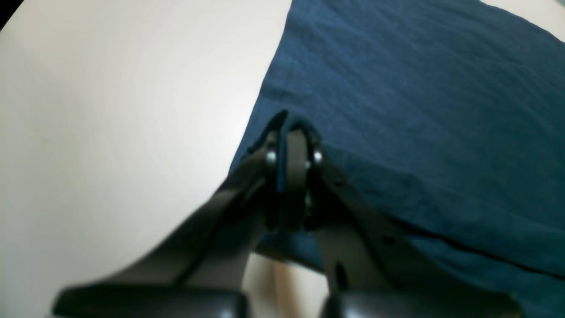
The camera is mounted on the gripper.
(1) In this image, which is closer: the surface at (543,30) or the surface at (117,30)?
Solution: The surface at (117,30)
(2) I want to know how far the surface at (337,47) is from the cloth at (352,88). Round it.
Solution: 0.04 metres
(3) Does the camera see the cloth at (352,88) at a greater distance than the surface at (456,221)?
Solution: Yes
(4) How far off is the surface at (313,87) from whoever took this picture? Round it.
Solution: 0.20 metres
(5) What is the distance between the surface at (543,30) and the surface at (495,193), measured point to point? Round it.
Solution: 0.21 metres
(6) Work out how far the surface at (417,101) is from the camera's viewpoint. Round it.
Solution: 0.21 metres
